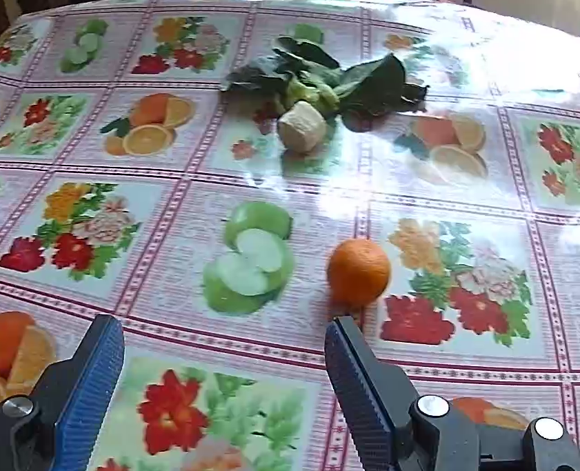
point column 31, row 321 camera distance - 8.3 inches
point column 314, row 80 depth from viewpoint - 13.6 inches
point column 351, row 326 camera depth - 4.4 inches
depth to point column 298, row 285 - 9.3 inches
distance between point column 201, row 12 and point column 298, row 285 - 13.9 inches
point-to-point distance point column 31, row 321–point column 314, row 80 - 11.3 inches
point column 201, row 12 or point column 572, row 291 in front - point column 572, row 291
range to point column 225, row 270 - 9.5 inches
